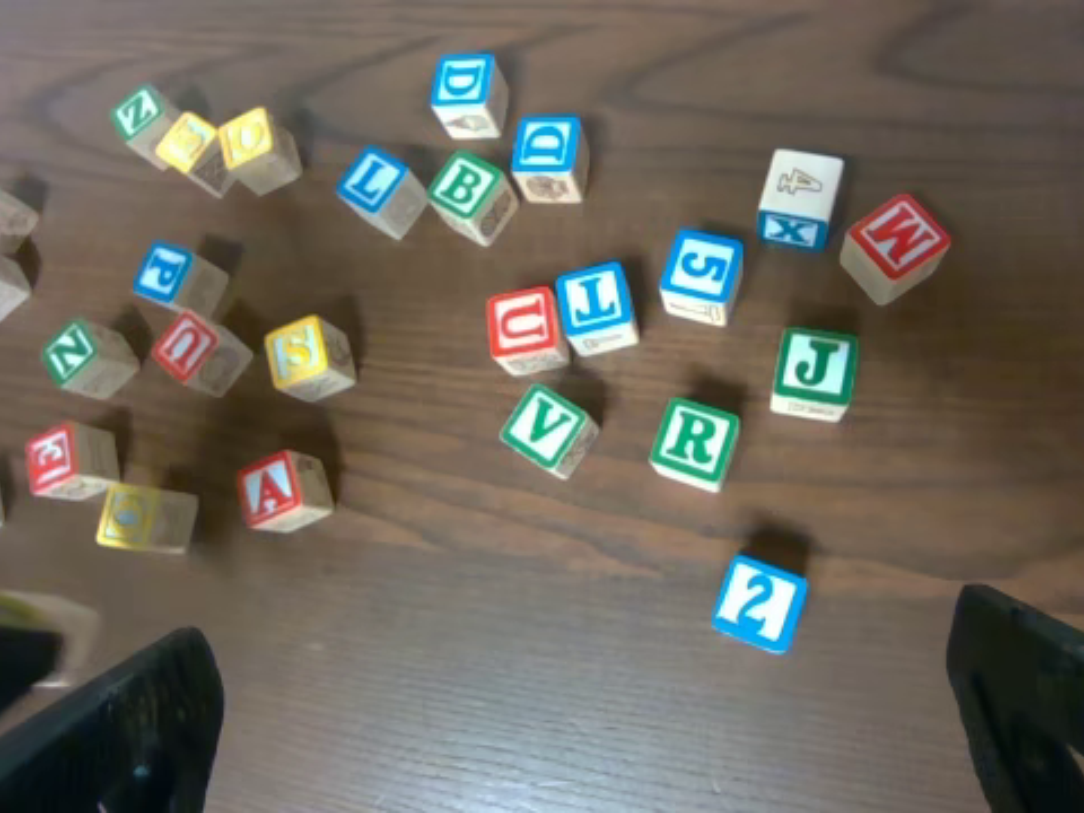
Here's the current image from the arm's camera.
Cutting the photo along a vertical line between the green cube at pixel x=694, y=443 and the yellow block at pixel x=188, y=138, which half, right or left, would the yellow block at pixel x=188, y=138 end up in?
left
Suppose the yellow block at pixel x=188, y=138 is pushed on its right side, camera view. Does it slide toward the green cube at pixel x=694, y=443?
no
